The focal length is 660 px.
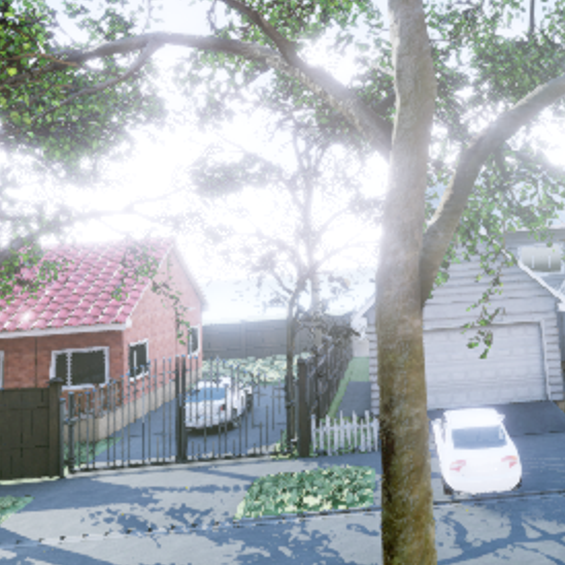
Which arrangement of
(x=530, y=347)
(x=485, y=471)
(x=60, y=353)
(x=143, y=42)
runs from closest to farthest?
(x=143, y=42), (x=485, y=471), (x=530, y=347), (x=60, y=353)

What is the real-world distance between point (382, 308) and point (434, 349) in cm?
1528

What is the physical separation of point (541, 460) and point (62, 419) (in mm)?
13019

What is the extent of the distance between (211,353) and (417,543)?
124ft

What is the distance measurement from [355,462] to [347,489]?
1975 millimetres

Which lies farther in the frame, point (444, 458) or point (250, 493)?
point (250, 493)

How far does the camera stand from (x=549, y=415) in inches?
762

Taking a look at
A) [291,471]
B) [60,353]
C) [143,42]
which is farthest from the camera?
[60,353]

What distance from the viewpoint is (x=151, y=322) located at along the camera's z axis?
2916cm

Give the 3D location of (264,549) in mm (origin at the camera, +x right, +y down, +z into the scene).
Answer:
(-128, 4951, 13941)

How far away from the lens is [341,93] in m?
7.10

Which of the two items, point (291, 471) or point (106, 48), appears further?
point (291, 471)

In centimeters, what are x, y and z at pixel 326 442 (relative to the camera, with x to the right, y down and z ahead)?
(149, 450, 2030)

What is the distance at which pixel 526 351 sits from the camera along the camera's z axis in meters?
20.4

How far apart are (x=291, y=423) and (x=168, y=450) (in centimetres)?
371

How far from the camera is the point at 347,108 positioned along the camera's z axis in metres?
6.97

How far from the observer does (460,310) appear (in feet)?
67.7

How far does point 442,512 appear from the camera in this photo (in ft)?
47.3

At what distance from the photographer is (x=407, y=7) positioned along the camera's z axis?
627 centimetres

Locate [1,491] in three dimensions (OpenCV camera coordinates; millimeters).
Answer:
(-6875, 5140, 20257)

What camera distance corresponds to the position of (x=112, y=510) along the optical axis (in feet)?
57.5

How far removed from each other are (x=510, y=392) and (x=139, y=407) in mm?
14255

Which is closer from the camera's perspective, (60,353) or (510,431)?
(510,431)
